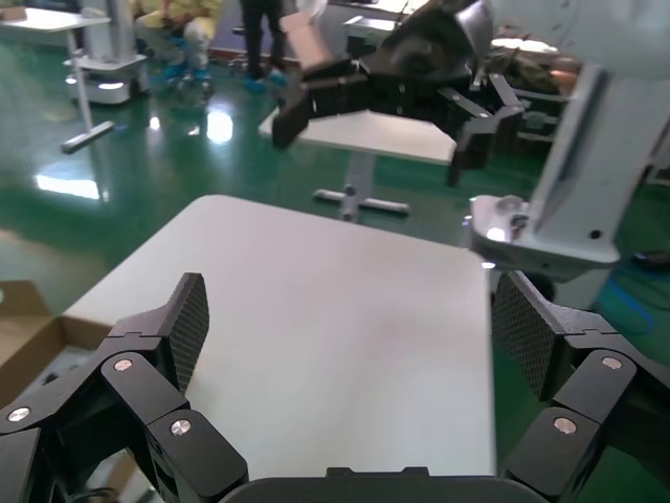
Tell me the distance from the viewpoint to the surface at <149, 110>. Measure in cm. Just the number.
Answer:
389.1
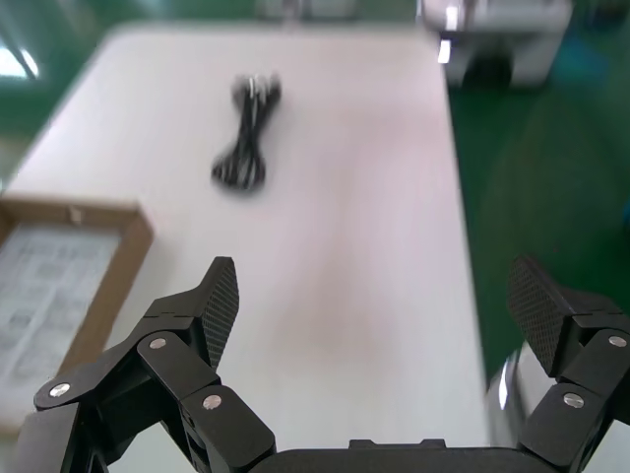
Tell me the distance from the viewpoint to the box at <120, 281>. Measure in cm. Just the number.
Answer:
44.1
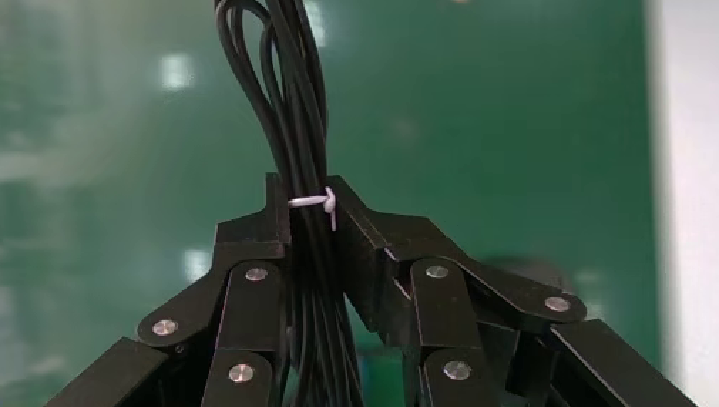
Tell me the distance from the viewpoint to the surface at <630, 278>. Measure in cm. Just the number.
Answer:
50.5
